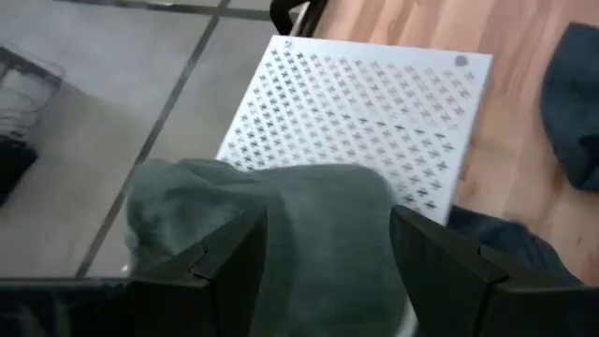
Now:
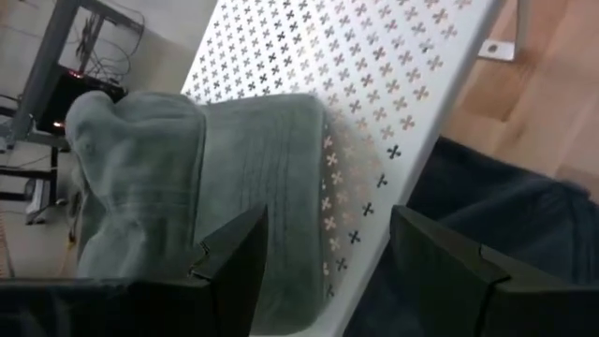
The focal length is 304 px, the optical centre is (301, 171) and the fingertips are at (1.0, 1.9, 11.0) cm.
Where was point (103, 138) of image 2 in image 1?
[199, 200]
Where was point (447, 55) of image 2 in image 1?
[455, 142]
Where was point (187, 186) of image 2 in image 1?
[282, 239]
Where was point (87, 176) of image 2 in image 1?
[169, 237]
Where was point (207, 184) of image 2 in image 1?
[304, 237]
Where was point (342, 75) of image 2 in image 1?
[379, 151]
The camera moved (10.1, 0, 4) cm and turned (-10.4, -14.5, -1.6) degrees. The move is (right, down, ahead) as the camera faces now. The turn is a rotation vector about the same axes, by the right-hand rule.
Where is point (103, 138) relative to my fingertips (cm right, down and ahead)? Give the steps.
Same point in image 1: (199, 200)
Lens distortion: small
With the camera's turn undone = (199, 200) rotated by (10.4, 14.5, 1.6) degrees = (280, 143)
Parallax in x = 280 − 103 = 177 px
Pixels from centre = 280 − 301 = -21 px
Depth = (focal length × move right − pixels from centre × move ahead) / parallax = (304 × 10.1 − (-21) × 4) / 177 = (3070.4 − (-84)) / 177 = 3154.4 / 177 = 17.8 cm
Right of the camera = (x − centre x) × depth / focal length = (103 − 301) × 17.8 / 304 = -11.6 cm
Down from the camera = (y − centre y) × depth / focal length = (138 − 171) × 17.8 / 304 = -1.9 cm
From the fingertips = (right, down, depth) − fingertips = (-11.6, -1.9, 17.8) − (1.0, 1.9, 11.0) = (-12.6, -3.8, 6.8) cm
Between the fingers? no
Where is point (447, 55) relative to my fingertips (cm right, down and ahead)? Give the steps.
Same point in image 1: (455, 142)
Lens distortion: small
With the camera's turn undone = (455, 142) rotated by (10.4, 14.5, 1.6) degrees = (580, 80)
Parallax in x = 580 − 447 = 133 px
Pixels from centre = 580 − 301 = 279 px
Depth = (focal length × move right − pixels from centre × move ahead) / parallax = (304 × 10.1 − 279 × 4) / 133 = (3070.4 − 1116) / 133 = 1954.4 / 133 = 14.7 cm
Right of the camera = (x − centre x) × depth / focal length = (447 − 301) × 14.7 / 304 = 7.1 cm
Down from the camera = (y − centre y) × depth / focal length = (55 − 171) × 14.7 / 304 = -5.6 cm
From the fingertips = (right, down, depth) − fingertips = (7.1, -5.6, 14.7) − (1.0, 1.9, 11.0) = (6.1, -7.5, 3.7) cm
Between the fingers? no
